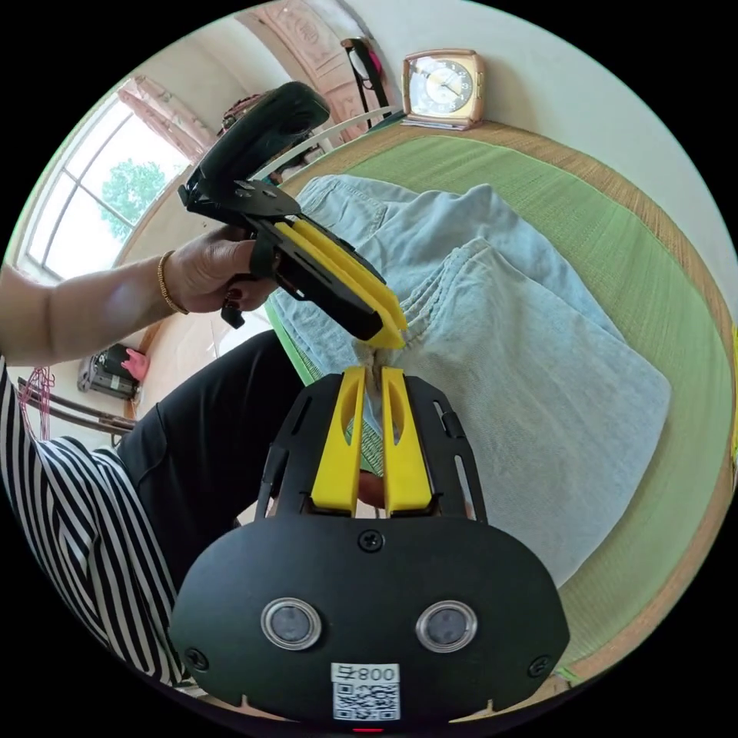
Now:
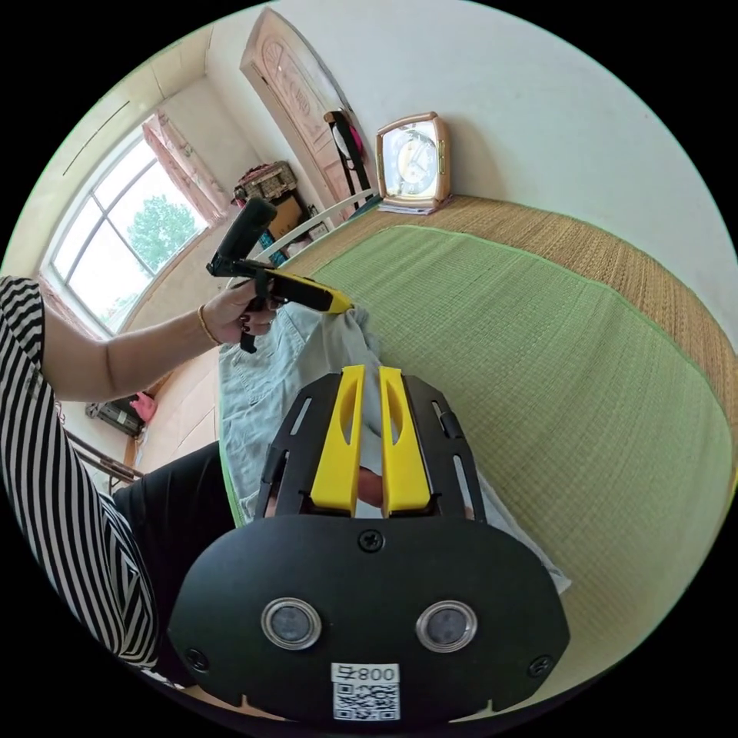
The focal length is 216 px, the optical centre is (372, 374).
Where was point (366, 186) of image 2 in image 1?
[385, 104]
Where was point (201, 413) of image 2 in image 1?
[199, 353]
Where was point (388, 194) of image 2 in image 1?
[413, 111]
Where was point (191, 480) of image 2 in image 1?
[236, 374]
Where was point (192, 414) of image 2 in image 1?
[189, 357]
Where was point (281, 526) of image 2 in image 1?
on the gripper
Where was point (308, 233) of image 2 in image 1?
[304, 156]
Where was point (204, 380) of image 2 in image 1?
[197, 321]
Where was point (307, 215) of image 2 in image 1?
[301, 140]
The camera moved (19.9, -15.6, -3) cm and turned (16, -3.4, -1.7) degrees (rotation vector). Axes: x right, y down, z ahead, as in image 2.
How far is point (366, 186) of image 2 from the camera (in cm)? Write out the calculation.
Same point in image 1: (385, 104)
Lens distortion: too large to triangulate
Depth: about 103.5 cm
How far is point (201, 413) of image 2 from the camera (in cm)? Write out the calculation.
Same point in image 1: (199, 353)
Lens distortion: too large to triangulate
Depth: about 173.8 cm
